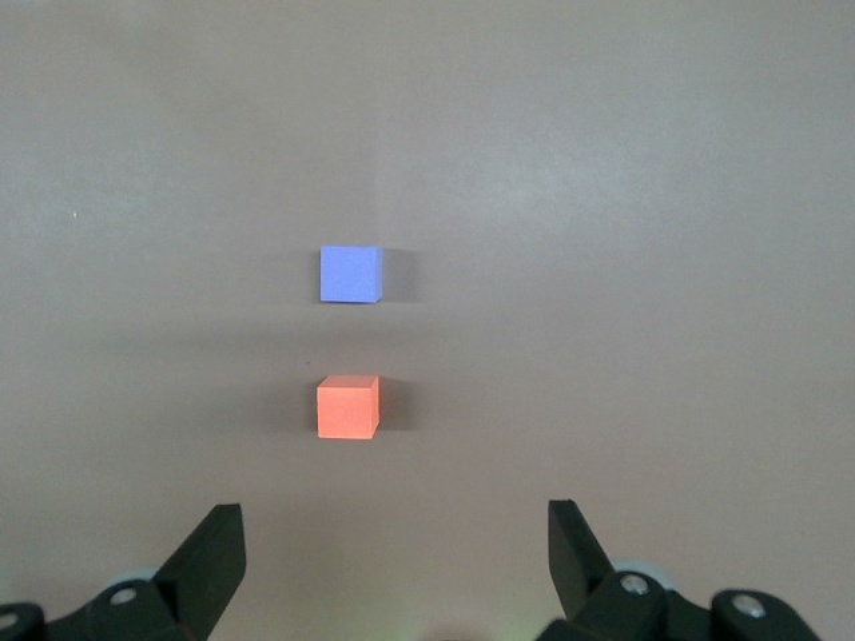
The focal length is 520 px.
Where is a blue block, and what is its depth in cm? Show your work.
Pixel: (352, 270)
Opposite edges: (321, 274), (381, 274)
Size in pixels = 381 − 321 = 60 px
Physical size ≈ 6.6 cm
Depth = focal length × physical size ÷ size in pixels = 520 × 6.6 ÷ 60 = 57.2 cm
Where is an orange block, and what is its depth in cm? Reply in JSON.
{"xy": [349, 399], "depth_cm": 58.3}
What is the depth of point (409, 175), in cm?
60.1
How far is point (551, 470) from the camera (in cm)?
64.9
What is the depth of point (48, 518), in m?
0.694
